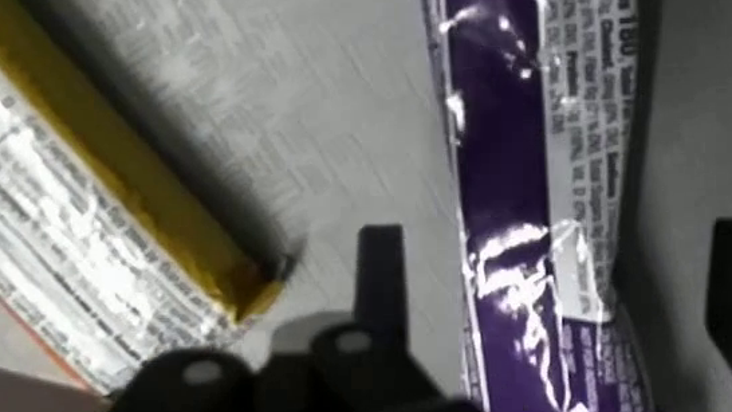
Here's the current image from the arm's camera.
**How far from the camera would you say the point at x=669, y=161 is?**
Depth: 20.0 cm.

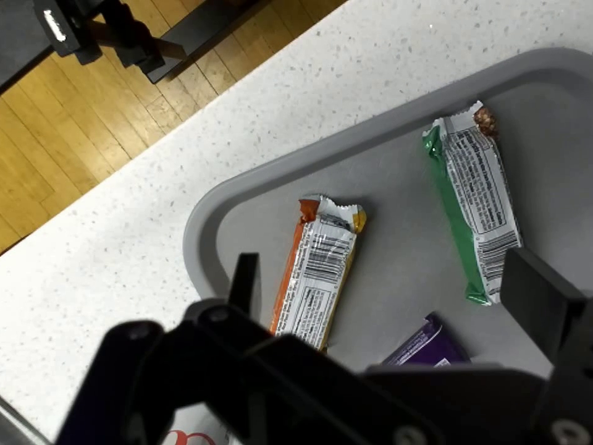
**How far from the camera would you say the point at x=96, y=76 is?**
Depth: 113.5 cm.

